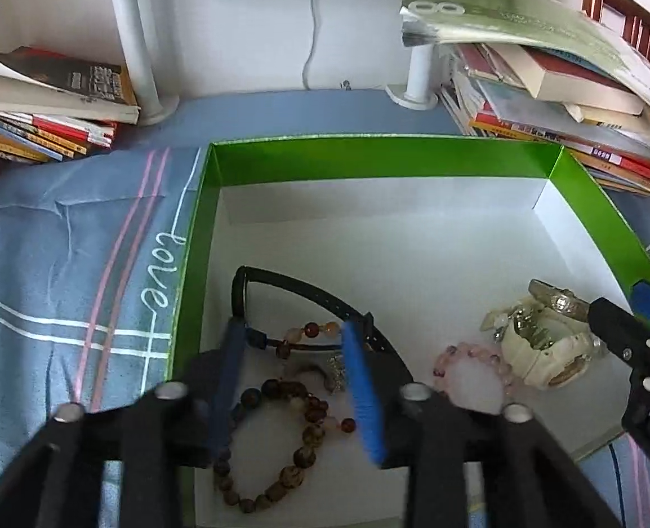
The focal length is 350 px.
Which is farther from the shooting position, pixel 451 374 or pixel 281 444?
pixel 451 374

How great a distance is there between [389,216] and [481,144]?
0.089 meters

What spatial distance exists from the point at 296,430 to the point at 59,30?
546mm

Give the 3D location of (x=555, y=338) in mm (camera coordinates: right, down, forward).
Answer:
(133, 45, 165)

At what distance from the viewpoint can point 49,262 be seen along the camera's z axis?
0.723 ft

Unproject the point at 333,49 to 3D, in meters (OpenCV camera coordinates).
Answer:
(0.018, -0.289, 0.406)

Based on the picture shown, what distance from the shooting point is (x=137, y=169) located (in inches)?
11.21

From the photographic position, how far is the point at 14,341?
0.172 m

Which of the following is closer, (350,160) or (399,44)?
(350,160)

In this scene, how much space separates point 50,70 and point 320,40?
0.351 meters

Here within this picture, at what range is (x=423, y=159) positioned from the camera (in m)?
0.223

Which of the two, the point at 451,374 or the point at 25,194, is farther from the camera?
the point at 25,194

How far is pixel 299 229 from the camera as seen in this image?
250 millimetres

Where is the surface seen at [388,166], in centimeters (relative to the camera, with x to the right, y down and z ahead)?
(4.4, -6.5, 22.6)

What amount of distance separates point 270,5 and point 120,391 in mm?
441

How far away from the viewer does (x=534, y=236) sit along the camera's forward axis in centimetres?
25.9

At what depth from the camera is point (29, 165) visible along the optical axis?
288 mm

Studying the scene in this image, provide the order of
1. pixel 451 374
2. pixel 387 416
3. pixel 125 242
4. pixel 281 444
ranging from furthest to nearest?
pixel 125 242 > pixel 451 374 > pixel 281 444 > pixel 387 416

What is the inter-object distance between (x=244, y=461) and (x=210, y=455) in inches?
4.20

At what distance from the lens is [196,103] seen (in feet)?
1.318

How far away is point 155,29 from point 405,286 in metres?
0.434

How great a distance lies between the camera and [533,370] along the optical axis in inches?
6.57

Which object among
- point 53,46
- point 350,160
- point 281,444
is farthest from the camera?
point 53,46
